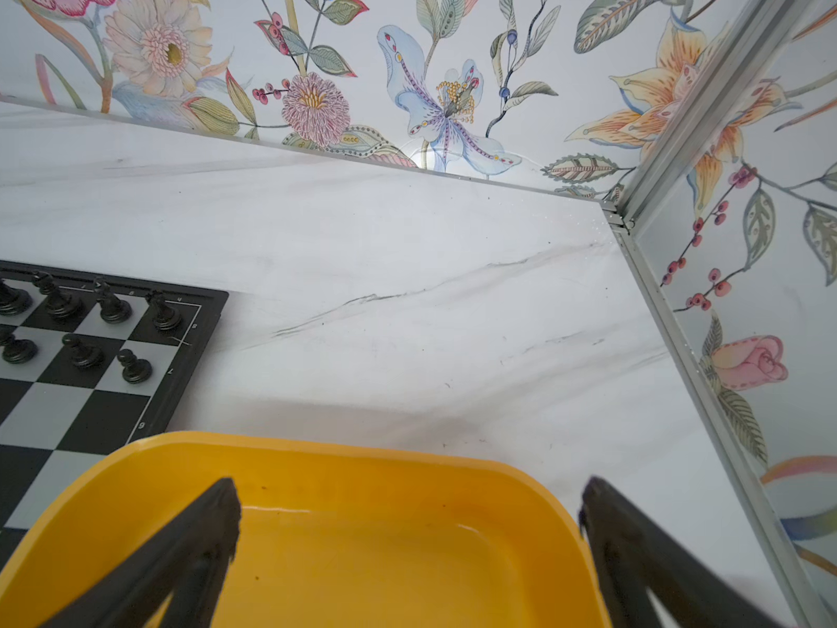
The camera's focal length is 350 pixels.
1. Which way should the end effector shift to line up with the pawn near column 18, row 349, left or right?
left
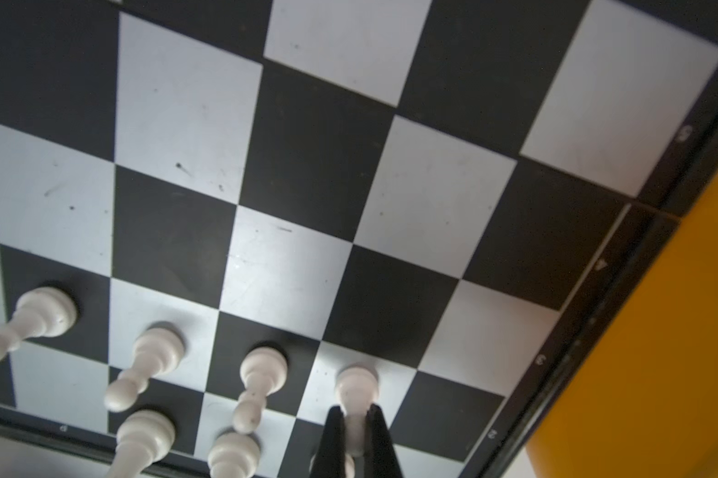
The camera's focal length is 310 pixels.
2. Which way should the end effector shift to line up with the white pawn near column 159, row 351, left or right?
left
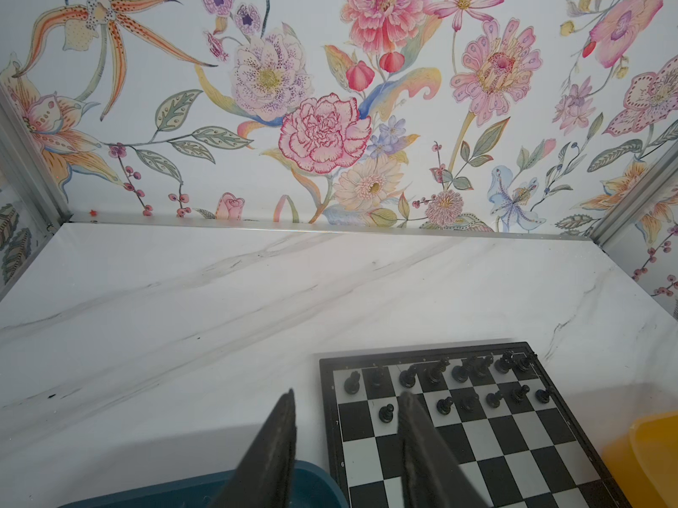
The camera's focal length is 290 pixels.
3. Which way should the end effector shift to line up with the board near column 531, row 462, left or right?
right
